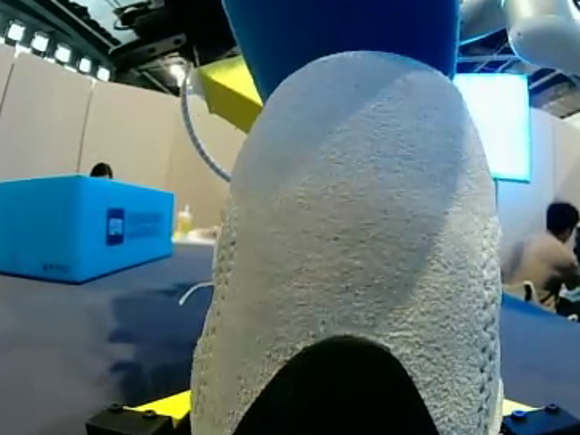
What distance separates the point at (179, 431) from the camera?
approx. 80 mm

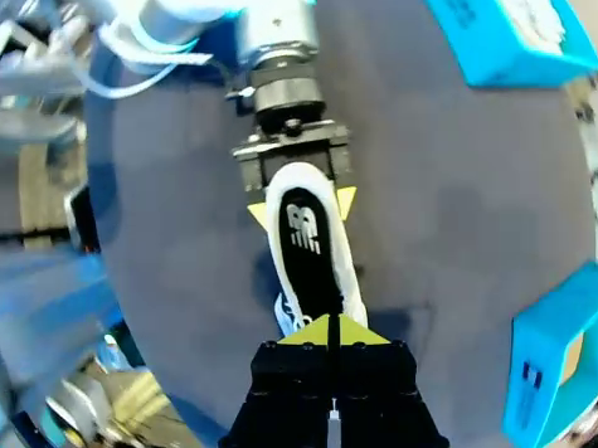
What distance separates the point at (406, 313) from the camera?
approx. 343 mm

